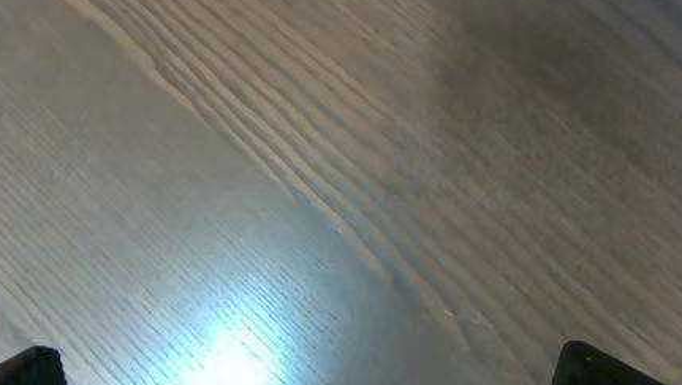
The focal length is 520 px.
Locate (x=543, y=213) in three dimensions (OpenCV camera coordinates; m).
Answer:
(0.117, 0.012, 0.311)

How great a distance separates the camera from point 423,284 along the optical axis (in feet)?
1.034

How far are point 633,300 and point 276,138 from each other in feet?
0.751

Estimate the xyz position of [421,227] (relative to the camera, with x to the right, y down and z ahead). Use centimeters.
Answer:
(4.8, 2.1, 31.5)

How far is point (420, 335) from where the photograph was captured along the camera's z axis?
12.41 inches

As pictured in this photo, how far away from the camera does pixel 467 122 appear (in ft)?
1.030

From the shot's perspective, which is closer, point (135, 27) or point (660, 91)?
point (660, 91)

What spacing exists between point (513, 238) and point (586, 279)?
0.047m

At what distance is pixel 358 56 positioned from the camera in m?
0.319

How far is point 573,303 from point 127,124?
297 millimetres

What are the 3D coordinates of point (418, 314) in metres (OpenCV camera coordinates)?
(0.046, 0.073, 0.315)

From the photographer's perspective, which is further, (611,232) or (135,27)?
(135,27)

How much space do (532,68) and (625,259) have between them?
0.122m

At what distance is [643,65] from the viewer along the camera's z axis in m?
0.307

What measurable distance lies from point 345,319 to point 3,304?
0.771 ft

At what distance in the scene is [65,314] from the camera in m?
0.330

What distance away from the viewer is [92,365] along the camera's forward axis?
1.077 ft

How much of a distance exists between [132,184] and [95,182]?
0.026m

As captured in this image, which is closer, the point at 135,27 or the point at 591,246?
the point at 591,246

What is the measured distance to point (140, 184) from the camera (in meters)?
0.328

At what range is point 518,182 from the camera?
0.312m
